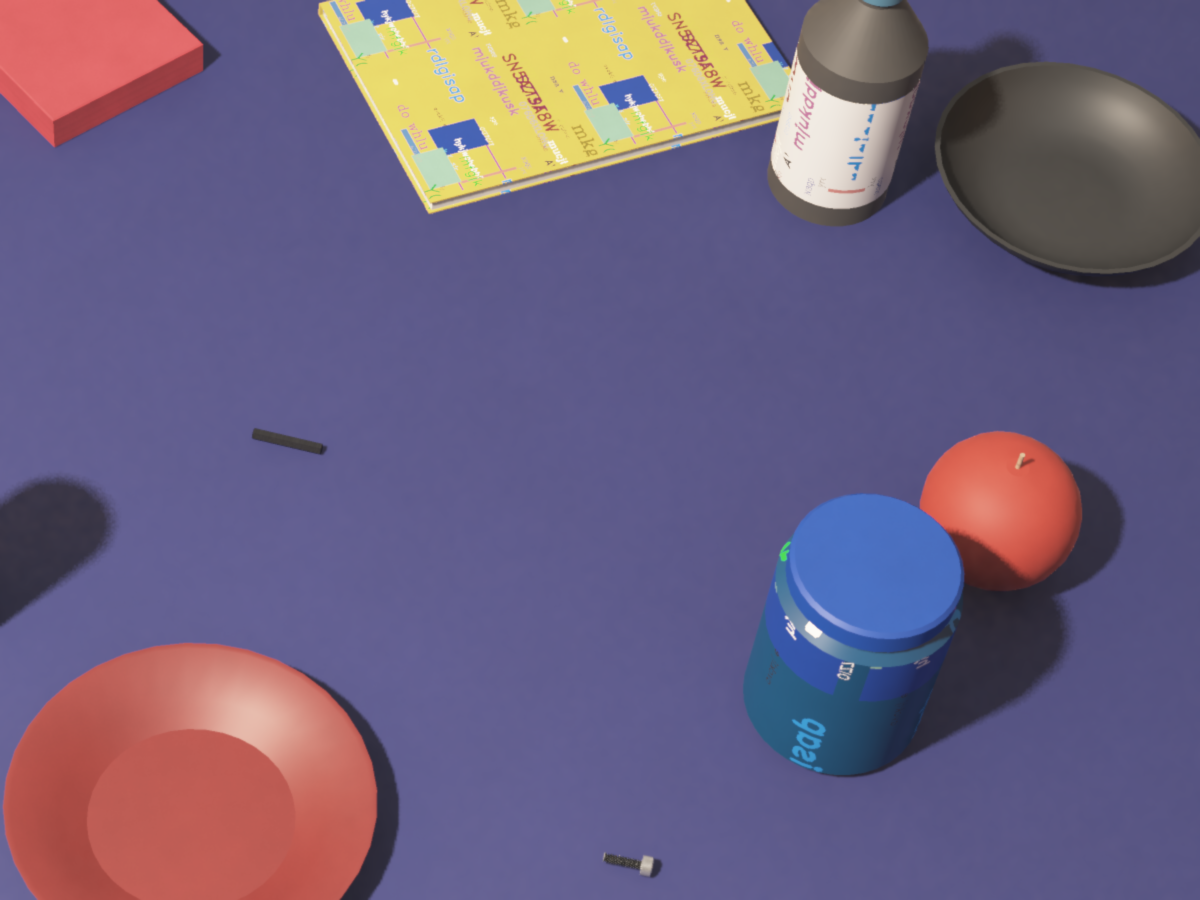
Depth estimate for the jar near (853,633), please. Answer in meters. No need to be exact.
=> It's 1.3 metres away.
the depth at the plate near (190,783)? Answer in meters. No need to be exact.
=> I'd estimate 1.3 metres.
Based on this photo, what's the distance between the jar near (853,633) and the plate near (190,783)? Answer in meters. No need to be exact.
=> Roughly 0.3 metres.
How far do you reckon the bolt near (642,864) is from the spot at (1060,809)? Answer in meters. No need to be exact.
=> Around 0.2 metres, point to point.
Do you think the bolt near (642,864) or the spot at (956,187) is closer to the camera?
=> The bolt near (642,864), I think.
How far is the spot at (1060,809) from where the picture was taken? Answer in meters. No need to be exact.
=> I'd say 1.4 metres.
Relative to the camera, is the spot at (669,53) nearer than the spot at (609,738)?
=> no
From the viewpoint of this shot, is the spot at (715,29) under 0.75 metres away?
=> no
